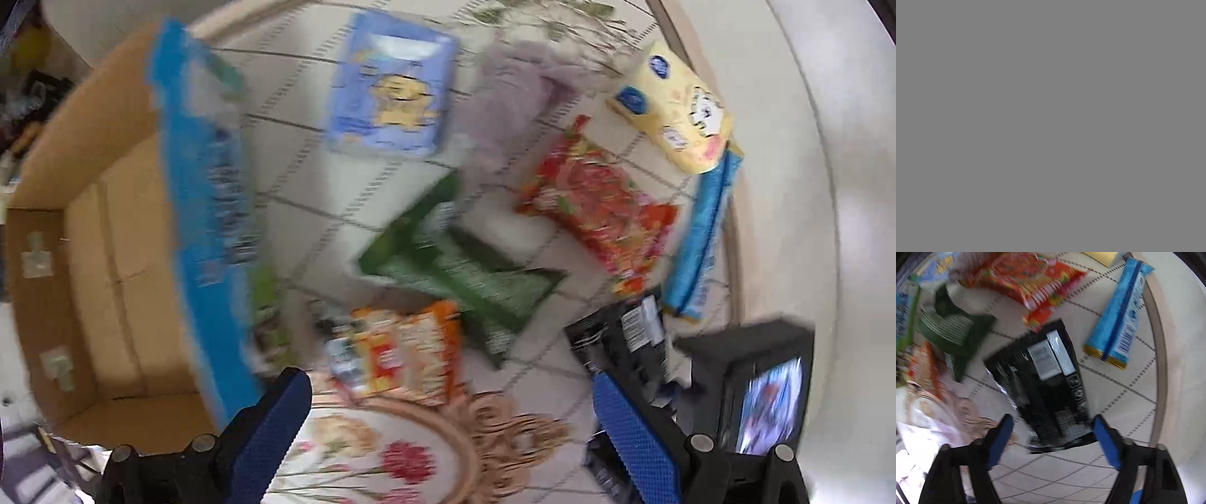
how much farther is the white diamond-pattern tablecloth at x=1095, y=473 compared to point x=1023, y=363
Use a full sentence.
The difference in camera distance, the white diamond-pattern tablecloth at x=1095, y=473 minus point x=1023, y=363, is 1.8 inches.
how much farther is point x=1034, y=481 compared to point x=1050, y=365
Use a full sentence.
The difference in camera distance, point x=1034, y=481 minus point x=1050, y=365, is 2.0 inches.
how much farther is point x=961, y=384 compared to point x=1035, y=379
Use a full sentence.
The difference in camera distance, point x=961, y=384 minus point x=1035, y=379, is 0.9 inches.
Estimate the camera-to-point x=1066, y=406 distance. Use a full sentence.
Looking through the camera, point x=1066, y=406 is about 4.4 inches away.
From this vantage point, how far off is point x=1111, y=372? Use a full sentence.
From where the picture was taken, point x=1111, y=372 is about 4.9 inches away.
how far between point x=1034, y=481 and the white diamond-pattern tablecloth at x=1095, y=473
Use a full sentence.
The distance of point x=1034, y=481 from the white diamond-pattern tablecloth at x=1095, y=473 is about 3.9 inches.
